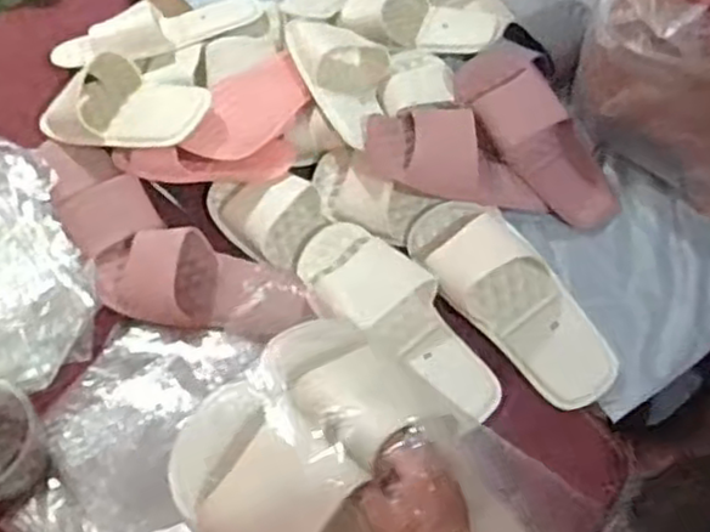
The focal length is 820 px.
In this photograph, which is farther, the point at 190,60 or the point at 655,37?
the point at 190,60

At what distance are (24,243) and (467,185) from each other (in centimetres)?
48.8

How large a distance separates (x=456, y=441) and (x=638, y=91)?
1.403ft

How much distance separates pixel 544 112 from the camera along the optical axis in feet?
3.003

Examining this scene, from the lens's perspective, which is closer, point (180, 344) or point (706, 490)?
point (180, 344)

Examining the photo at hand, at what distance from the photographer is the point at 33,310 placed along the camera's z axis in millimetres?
885

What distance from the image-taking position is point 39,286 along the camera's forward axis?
891mm

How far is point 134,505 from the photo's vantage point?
0.774 m

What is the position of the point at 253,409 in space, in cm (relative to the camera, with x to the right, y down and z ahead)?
(-7.3, 10.5, 59.8)

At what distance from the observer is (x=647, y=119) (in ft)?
2.774

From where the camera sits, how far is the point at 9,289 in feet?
2.917

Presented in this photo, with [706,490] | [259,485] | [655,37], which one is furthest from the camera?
[706,490]

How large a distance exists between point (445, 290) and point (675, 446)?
2.506 feet

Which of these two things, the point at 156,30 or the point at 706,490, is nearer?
the point at 156,30

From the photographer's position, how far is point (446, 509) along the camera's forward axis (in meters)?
0.513

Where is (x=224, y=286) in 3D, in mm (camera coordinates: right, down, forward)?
(-138, 22, 879)

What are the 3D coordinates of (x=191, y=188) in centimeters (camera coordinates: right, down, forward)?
(-18.6, -8.8, 95.2)

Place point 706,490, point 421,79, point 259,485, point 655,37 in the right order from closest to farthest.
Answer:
point 259,485 → point 655,37 → point 421,79 → point 706,490

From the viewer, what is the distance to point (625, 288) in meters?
0.870

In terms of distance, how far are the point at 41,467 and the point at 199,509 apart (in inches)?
11.69

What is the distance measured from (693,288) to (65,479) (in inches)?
26.56

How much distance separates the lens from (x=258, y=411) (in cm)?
59.7

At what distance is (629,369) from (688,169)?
228 millimetres
